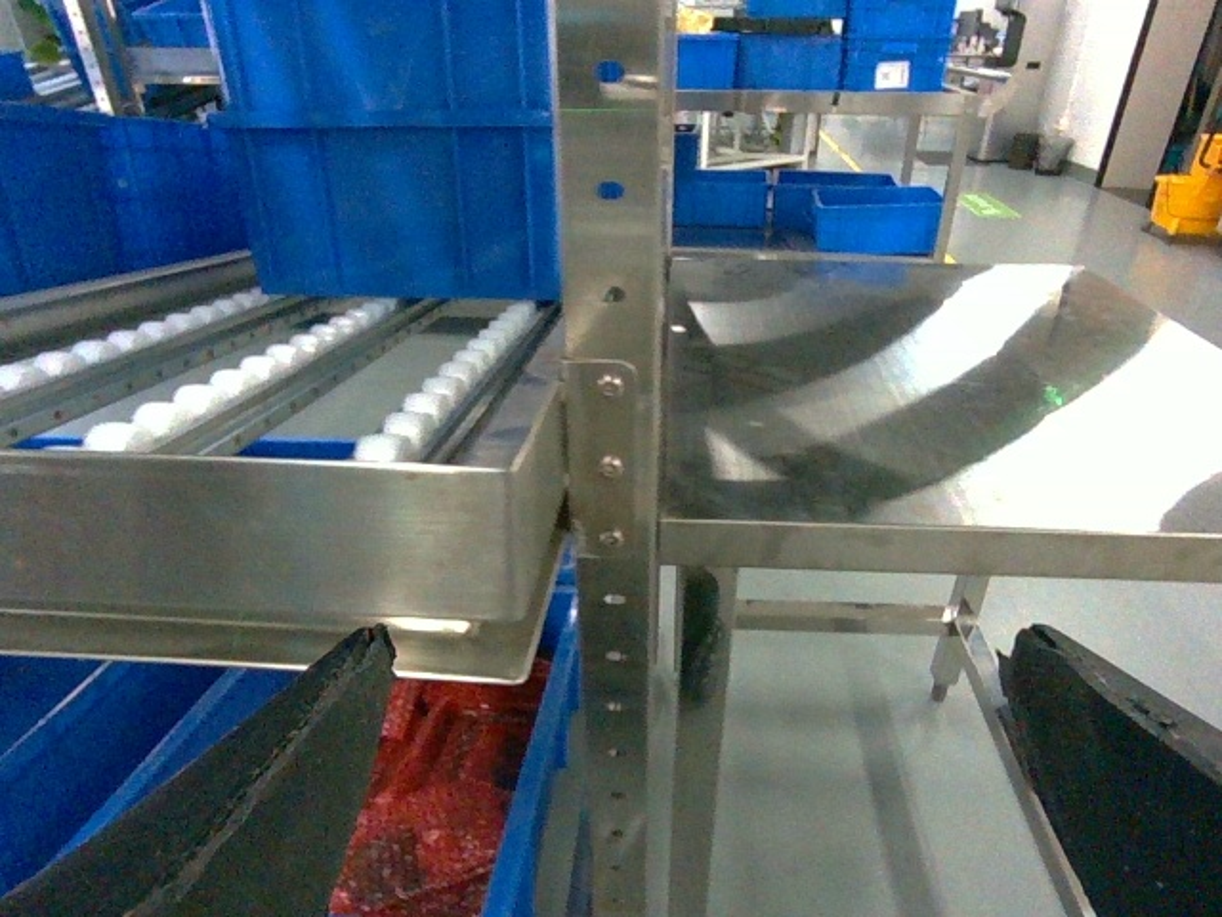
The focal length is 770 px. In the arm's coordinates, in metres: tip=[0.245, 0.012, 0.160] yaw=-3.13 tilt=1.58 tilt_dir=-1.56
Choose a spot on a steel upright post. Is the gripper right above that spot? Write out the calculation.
Steel upright post: at (611, 383)
Going straight down, the gripper lands: below the image
Gap right in the image ≈ -0.019 m
Gap up in the image ≈ 0.295 m
Image right, in the arm's axes = (cos(yaw), sin(yaw)) = (cos(-3.13), sin(-3.13)) = (-1.000, -0.012)
Image up, in the arm's axes = (-sin(yaw), cos(yaw)) = (0.012, -1.000)
Move = gap right × image right + gap up × image up = -0.019 × (-1.000, -0.012) + 0.295 × (0.012, -1.000) = (0.023, -0.295) m
Target = tip + move = (0.245, 0.012) + (0.023, -0.295) = (0.268, -0.283) m
Distance to move = √(0.023² + (-0.295)²) = 0.296 m
Lined up (within 0.02 m)? 0.296 ≥ 0.02, so no
